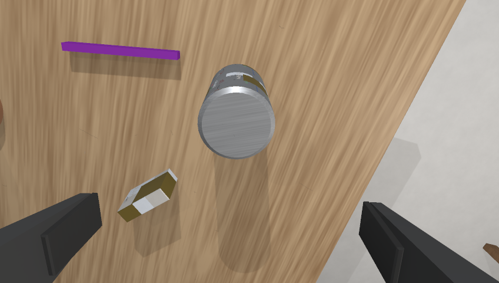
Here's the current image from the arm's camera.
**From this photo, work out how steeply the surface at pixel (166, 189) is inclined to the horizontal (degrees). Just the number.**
90

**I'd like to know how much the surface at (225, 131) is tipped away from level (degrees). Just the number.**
0

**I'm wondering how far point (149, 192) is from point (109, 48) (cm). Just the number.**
17.1

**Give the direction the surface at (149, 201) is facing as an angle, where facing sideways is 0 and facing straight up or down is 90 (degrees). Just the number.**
90

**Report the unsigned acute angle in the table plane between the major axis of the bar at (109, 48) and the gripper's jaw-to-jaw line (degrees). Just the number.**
4

